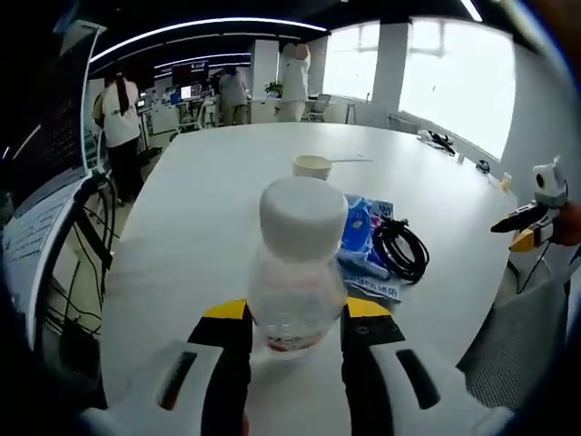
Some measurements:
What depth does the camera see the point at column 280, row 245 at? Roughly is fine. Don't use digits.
Sixty-five millimetres
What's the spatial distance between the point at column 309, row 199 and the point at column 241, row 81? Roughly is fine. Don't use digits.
Two thousand eight hundred millimetres
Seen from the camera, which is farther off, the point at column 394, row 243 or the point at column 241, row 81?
The point at column 241, row 81
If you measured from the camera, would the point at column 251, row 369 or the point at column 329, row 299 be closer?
The point at column 329, row 299
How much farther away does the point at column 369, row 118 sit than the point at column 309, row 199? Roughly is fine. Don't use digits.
One thousand five hundred fifteen millimetres
